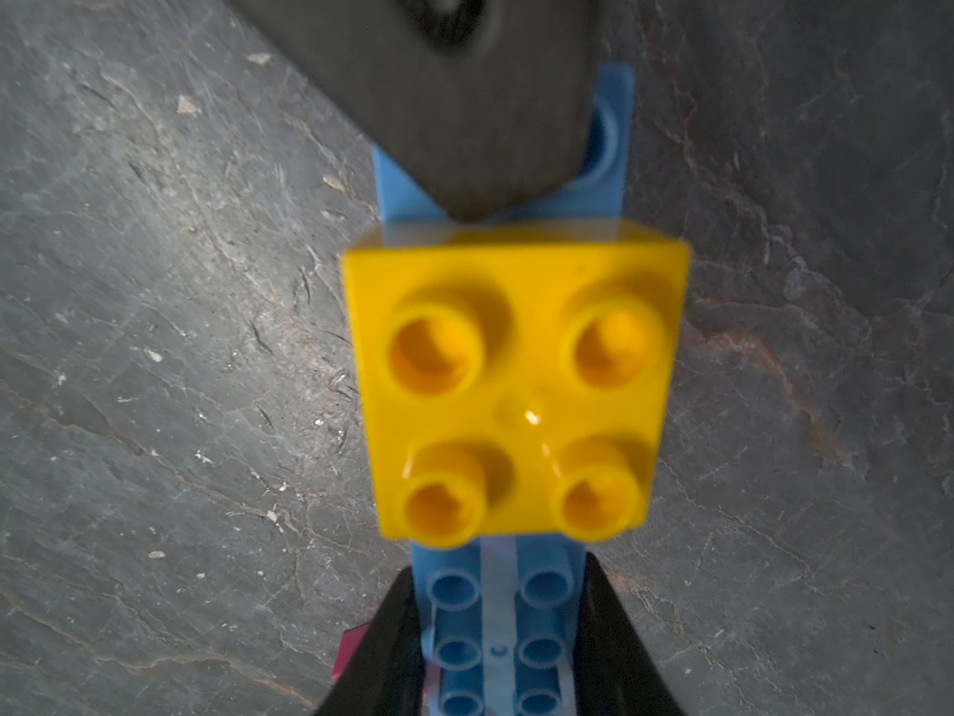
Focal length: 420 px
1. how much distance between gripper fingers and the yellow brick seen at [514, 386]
2.8 inches.
